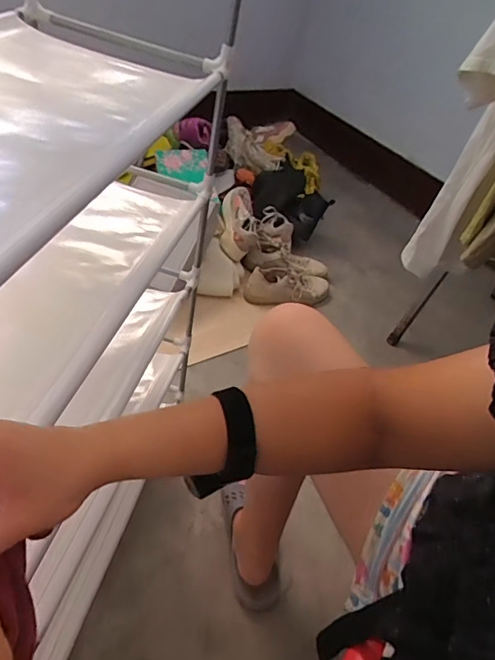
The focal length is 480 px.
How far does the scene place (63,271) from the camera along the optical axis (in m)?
0.568

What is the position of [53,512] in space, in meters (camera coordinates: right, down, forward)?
(-0.125, 0.118, 0.308)

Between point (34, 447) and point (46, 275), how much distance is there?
30.8 centimetres

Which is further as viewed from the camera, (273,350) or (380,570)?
(273,350)

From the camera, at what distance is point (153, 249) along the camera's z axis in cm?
59.2

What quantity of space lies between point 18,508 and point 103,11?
751 mm

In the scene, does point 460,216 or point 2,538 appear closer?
point 2,538

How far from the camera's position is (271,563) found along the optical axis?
82.2 centimetres

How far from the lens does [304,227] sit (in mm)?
1642

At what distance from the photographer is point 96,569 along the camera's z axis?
2.459 feet

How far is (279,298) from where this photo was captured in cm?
142.3

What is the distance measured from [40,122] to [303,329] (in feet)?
1.250

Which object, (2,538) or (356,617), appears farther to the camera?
(356,617)

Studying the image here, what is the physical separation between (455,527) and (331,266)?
1.261 meters

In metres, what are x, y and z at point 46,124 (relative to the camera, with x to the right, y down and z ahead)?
(-0.184, -0.188, 0.435)

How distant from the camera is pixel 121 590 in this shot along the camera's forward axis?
31.36 inches

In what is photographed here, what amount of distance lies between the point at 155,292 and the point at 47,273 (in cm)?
26.5

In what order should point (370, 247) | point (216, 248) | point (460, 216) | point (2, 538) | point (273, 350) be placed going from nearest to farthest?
point (2, 538), point (273, 350), point (460, 216), point (216, 248), point (370, 247)

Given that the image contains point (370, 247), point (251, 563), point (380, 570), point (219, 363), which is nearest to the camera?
point (380, 570)

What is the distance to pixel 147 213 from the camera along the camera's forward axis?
2.207 feet

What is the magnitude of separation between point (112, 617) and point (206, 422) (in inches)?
23.69

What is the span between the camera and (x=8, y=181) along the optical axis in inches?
13.33

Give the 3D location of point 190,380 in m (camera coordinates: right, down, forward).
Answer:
(-0.138, 0.122, 1.153)
